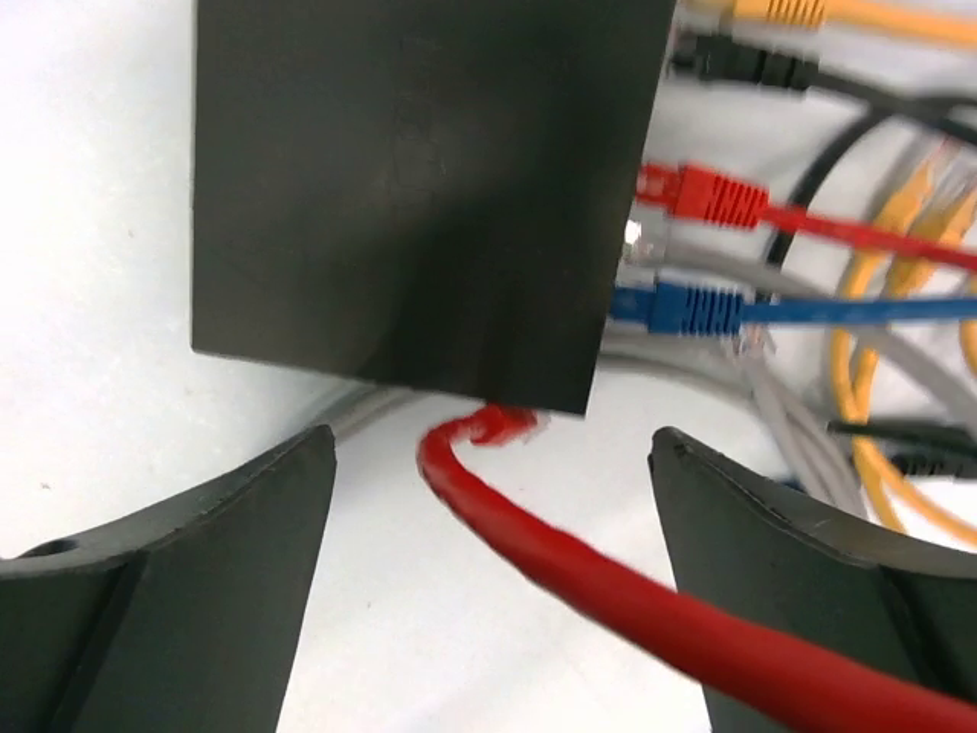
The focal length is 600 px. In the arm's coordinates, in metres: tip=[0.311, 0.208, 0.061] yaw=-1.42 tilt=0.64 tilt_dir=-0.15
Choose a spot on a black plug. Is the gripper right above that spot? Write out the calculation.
Black plug: at (735, 63)
Going straight down, the gripper lands at: (482, 421)
Error right in the image ≈ 0.066 m
Error up in the image ≈ 0.090 m
Image right, in the arm's axes = (cos(yaw), sin(yaw)) = (cos(-1.42), sin(-1.42)) = (0.150, -0.989)
Image up, in the arm's axes = (-sin(yaw), cos(yaw)) = (0.989, 0.150)
Move = error right · image right + error up · image up = 0.066 · (0.150, -0.989) + 0.090 · (0.989, 0.150) = (0.099, -0.052) m
Target = tip + move = (0.311, 0.208) + (0.099, -0.052) = (0.410, 0.156) m
Distance to move = √(0.099² + (-0.052)²) = 0.112 m
Lined up (within 0.02 m)? 0.112 ≥ 0.02, so no
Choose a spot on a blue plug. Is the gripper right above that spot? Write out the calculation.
Blue plug: at (680, 307)
Going straight down, the gripper lands at: (482, 421)
Error right in the image ≈ 0.048 m
Error up in the image ≈ 0.030 m
Image right, in the arm's axes = (cos(yaw), sin(yaw)) = (cos(-1.42), sin(-1.42)) = (0.150, -0.989)
Image up, in the arm's axes = (-sin(yaw), cos(yaw)) = (0.989, 0.150)
Move = error right · image right + error up · image up = 0.048 · (0.150, -0.989) + 0.030 · (0.989, 0.150) = (0.037, -0.043) m
Target = tip + move = (0.311, 0.208) + (0.037, -0.043) = (0.348, 0.165) m
Distance to move = √(0.037² + (-0.043)²) = 0.057 m
Lined up (within 0.02 m)? 0.057 ≥ 0.02, so no
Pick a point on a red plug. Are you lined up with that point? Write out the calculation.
Red plug: at (712, 191)
Going straight down, the gripper lands at: (482, 421)
Error right in the image ≈ 0.056 m
Error up in the image ≈ 0.058 m
Image right, in the arm's axes = (cos(yaw), sin(yaw)) = (cos(-1.42), sin(-1.42)) = (0.150, -0.989)
Image up, in the arm's axes = (-sin(yaw), cos(yaw)) = (0.989, 0.150)
Move = error right · image right + error up · image up = 0.056 · (0.150, -0.989) + 0.058 · (0.989, 0.150) = (0.066, -0.047) m
Target = tip + move = (0.311, 0.208) + (0.066, -0.047) = (0.377, 0.161) m
Distance to move = √(0.066² + (-0.047)²) = 0.081 m
Lined up (within 0.02 m)? 0.081 ≥ 0.02, so no
